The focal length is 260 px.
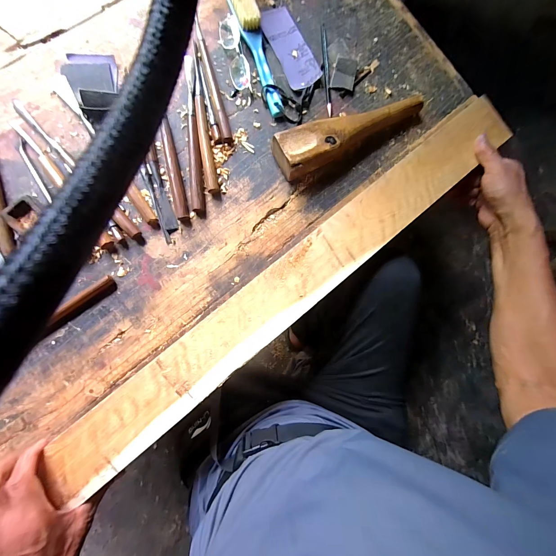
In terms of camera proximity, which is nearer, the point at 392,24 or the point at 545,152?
the point at 392,24

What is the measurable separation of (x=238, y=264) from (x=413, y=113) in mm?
409

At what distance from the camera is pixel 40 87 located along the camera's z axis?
0.403 metres

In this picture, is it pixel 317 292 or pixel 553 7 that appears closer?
pixel 317 292

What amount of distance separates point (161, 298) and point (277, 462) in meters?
0.276

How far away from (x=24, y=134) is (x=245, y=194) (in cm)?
33.3

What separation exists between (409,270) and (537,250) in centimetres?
15.7

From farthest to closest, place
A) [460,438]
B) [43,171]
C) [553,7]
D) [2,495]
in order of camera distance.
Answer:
[553,7]
[460,438]
[43,171]
[2,495]

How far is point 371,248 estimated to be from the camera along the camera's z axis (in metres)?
0.376

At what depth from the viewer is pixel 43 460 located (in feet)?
1.018

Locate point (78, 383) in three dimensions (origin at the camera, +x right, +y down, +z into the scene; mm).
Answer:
(-286, 152, 378)

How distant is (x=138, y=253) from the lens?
40.3 centimetres

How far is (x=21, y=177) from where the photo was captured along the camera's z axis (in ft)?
1.300

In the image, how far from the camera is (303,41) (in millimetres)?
460

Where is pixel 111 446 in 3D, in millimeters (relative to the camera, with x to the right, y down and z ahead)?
(-205, 208, 324)

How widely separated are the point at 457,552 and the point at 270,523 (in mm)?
156

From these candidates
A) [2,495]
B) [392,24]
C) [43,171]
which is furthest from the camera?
[392,24]

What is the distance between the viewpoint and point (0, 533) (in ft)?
0.864

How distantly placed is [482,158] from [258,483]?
54.6 centimetres

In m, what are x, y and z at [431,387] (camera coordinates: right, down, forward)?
(0.551, 0.396, 0.946)

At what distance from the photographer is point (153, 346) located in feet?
1.294

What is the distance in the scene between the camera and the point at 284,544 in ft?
0.758

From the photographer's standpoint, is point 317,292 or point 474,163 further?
point 474,163
